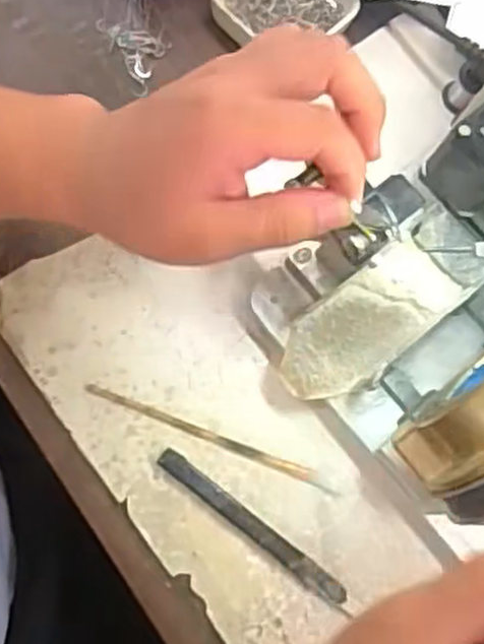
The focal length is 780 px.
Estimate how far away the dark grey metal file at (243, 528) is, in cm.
43.9
